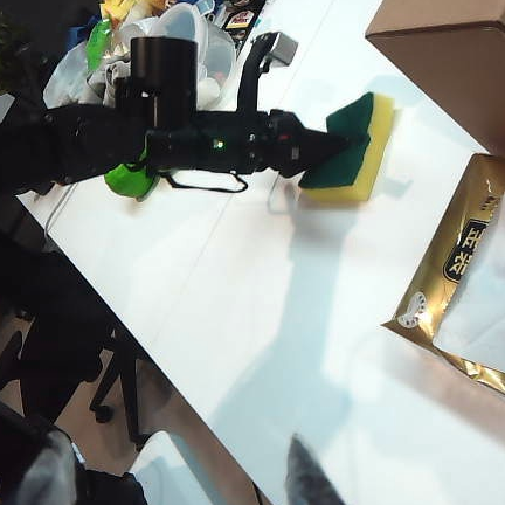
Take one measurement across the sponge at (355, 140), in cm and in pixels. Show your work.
Real span ≈ 11.2 cm
Edge pixels: (328, 202), (376, 93)
Apparent span = √((376 - 328)² + (202 - 93)²) = 119 px
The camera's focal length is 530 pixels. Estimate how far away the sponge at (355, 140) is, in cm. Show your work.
Distance from the camera = focal length × real span / apparent span = 530 × 11.2 / 119 = 49.9 cm
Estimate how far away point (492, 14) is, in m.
0.230
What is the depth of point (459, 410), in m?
0.349
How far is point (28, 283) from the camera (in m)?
1.748
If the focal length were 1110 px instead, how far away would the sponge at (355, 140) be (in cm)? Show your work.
Distance from the camera = focal length × real span / apparent span = 1110 × 11.2 / 119 = 104.5 cm
